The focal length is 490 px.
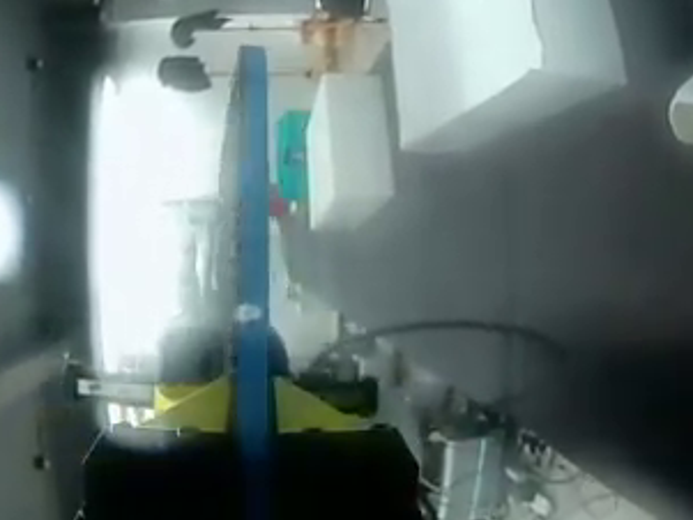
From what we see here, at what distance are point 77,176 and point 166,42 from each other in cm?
166.4

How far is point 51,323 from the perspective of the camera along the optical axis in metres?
4.21

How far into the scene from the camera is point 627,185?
0.38 metres

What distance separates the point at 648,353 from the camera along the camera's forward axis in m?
0.36

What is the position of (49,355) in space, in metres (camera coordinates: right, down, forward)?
(-2.735, 0.982, 3.914)

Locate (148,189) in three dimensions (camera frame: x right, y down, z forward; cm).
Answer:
(-188.5, -65.7, 434.3)

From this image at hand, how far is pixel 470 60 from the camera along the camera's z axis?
2.093 ft

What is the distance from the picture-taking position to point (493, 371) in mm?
650

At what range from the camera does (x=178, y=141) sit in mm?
4376

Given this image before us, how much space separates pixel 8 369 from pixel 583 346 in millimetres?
4048

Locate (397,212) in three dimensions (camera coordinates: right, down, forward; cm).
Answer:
(11.1, -10.1, 106.2)

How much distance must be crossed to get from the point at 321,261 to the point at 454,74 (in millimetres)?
1487

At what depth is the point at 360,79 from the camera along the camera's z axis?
43.18 inches

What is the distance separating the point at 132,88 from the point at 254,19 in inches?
56.94

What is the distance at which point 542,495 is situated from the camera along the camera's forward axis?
5.351ft

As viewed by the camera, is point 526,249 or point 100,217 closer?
point 526,249

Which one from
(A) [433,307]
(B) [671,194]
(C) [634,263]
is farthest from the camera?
(A) [433,307]

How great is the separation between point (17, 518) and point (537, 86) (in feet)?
15.89

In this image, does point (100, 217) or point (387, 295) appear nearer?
point (387, 295)

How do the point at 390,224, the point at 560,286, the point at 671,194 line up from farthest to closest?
the point at 390,224 → the point at 560,286 → the point at 671,194

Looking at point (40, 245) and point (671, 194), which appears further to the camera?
point (40, 245)

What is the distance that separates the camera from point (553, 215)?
19.72 inches

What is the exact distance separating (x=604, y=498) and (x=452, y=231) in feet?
3.93
